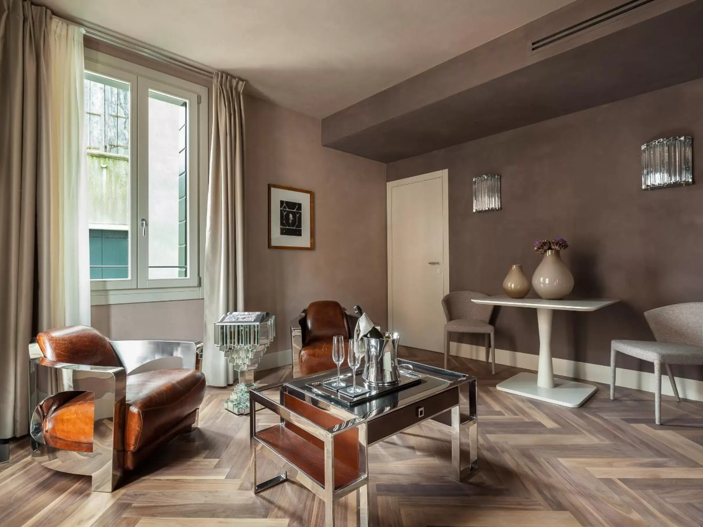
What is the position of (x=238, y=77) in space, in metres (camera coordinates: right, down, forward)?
(-1.04, -1.71, 3.46)

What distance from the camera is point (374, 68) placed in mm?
3337

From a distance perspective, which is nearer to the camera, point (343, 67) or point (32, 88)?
point (32, 88)

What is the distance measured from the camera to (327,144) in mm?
4398

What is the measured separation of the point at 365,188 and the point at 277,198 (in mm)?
1372

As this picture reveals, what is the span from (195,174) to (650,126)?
3.88 meters

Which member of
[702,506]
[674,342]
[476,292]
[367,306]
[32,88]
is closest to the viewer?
[702,506]

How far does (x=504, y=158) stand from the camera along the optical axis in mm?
4100

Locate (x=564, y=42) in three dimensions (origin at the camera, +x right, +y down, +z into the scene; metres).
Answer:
(1.41, -1.46, 2.55)

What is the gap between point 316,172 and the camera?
172 inches

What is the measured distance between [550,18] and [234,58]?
2.37 m

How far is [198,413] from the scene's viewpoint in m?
2.60

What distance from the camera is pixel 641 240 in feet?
10.7

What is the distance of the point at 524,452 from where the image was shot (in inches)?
84.5

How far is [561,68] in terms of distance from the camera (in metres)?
2.78

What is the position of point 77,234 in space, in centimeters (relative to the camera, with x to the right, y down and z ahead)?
(-189, -20, 259)

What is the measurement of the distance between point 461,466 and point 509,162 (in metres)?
3.22

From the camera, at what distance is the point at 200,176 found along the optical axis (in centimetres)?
338

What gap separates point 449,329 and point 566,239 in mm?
1402

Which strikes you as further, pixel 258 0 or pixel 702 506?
pixel 258 0

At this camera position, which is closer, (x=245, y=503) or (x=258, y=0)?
(x=245, y=503)

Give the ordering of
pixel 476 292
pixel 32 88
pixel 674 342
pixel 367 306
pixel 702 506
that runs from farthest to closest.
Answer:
pixel 367 306 > pixel 476 292 > pixel 674 342 > pixel 32 88 > pixel 702 506

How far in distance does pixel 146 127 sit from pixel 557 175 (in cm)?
374
